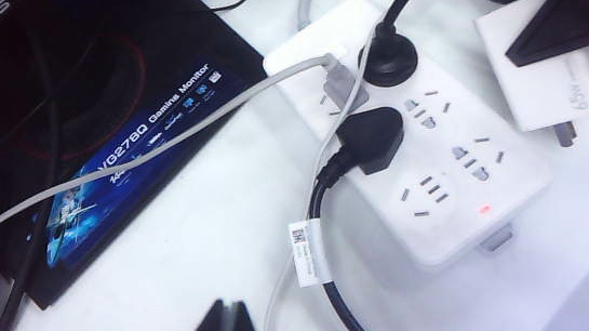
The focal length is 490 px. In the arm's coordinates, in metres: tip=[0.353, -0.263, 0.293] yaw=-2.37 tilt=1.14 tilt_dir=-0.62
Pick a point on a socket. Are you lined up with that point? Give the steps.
Socket: pixel (442, 170)
Going straight down, the gripper lands: below the picture
Gap right in the picture ≈ 0.044 m
Gap up in the picture ≈ 0.110 m
Picture right, in the arm's axes = (cos(yaw), sin(yaw)) = (cos(-2.37), sin(-2.37)) = (-0.717, -0.697)
Picture up, in the arm's axes = (-sin(yaw), cos(yaw)) = (0.697, -0.717)
Move = gap right · picture right + gap up · picture up = 0.044 · (-0.717, -0.697) + 0.110 · (0.697, -0.717) = (0.045, -0.110) m
Goal = tip + move = (0.353, -0.263) + (0.045, -0.110) = (0.398, -0.373) m
Length of the move = √(0.045² + (-0.110)²) = 0.119 m
Lined up (within 0.02 m)? 0.119 ≥ 0.02, so no
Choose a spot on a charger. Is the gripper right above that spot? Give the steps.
Charger: pixel (548, 68)
Going straight down, the gripper lands: below the picture
Gap right in the picture ≈ 0.102 m
Gap up in the picture ≈ 0.136 m
Picture right, in the arm's axes = (cos(yaw), sin(yaw)) = (cos(-2.37), sin(-2.37)) = (-0.717, -0.697)
Picture up, in the arm's axes = (-sin(yaw), cos(yaw)) = (0.697, -0.717)
Move = gap right · picture right + gap up · picture up = 0.102 · (-0.717, -0.697) + 0.136 · (0.697, -0.717) = (0.022, -0.169) m
Goal = tip + move = (0.353, -0.263) + (0.022, -0.169) = (0.375, -0.432) m
Length of the move = √(0.022² + (-0.169)²) = 0.170 m
Lined up (within 0.02 m)? 0.170 ≥ 0.02, so no
